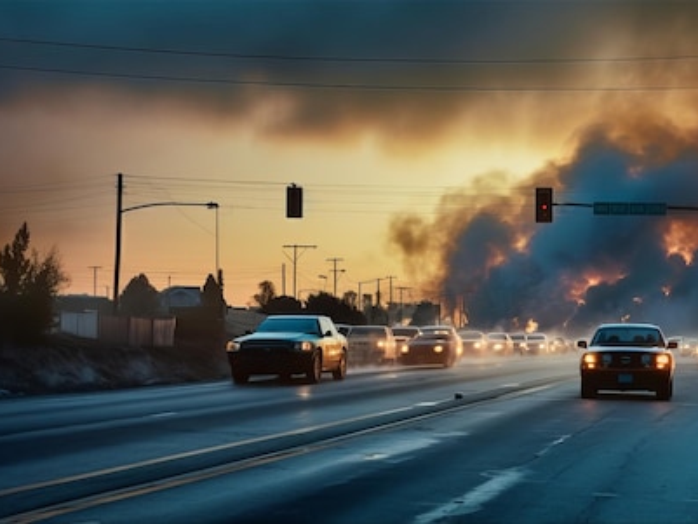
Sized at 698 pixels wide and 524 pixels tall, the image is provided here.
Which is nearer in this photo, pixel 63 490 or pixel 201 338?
pixel 63 490

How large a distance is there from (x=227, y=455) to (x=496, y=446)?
12.7 ft

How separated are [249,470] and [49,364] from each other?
30099mm

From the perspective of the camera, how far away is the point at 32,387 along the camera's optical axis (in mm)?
39117

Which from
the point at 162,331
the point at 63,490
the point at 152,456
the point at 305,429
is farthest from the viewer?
the point at 162,331

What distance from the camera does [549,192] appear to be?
4815 centimetres

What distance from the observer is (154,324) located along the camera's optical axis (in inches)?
2307

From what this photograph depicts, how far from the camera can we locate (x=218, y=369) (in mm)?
54651

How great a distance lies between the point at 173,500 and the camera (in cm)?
1216

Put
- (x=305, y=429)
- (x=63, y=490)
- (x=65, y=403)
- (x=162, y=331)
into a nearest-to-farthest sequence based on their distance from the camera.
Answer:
(x=63, y=490), (x=305, y=429), (x=65, y=403), (x=162, y=331)

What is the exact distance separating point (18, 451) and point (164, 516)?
6.25m

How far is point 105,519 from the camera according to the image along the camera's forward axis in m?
10.9

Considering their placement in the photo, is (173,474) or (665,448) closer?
(173,474)

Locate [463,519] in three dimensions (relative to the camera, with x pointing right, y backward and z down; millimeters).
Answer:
(949, -11113, 2130)

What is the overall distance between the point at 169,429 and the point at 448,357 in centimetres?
3672

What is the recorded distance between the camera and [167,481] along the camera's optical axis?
13.6 meters

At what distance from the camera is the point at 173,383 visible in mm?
42111

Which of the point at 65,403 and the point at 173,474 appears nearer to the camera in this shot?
the point at 173,474

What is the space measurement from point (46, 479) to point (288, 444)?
4879mm

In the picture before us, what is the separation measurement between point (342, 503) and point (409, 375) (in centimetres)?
3393

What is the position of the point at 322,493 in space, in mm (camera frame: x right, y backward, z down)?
(-245, -12767, 2186)

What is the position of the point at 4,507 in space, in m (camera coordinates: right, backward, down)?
(-2.90, -11.53, 2.07)

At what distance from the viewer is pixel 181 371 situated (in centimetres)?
5231
